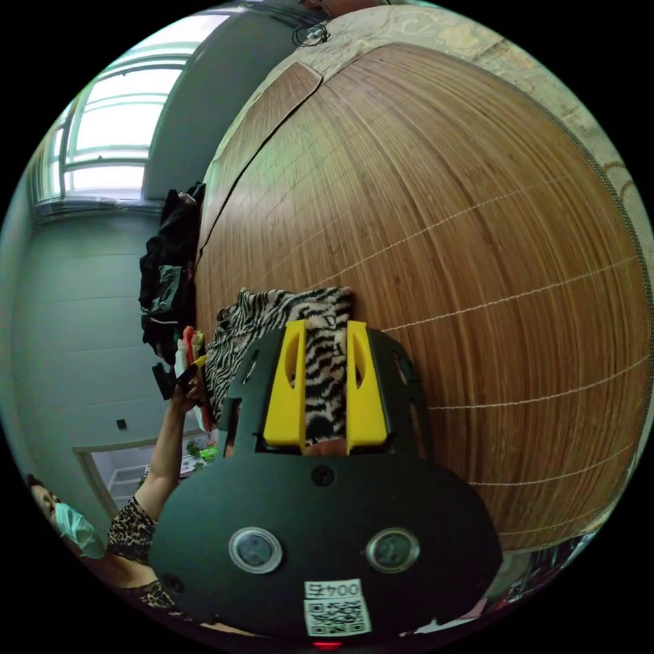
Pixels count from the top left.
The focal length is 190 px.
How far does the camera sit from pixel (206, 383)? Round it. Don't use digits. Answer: twenty-five inches
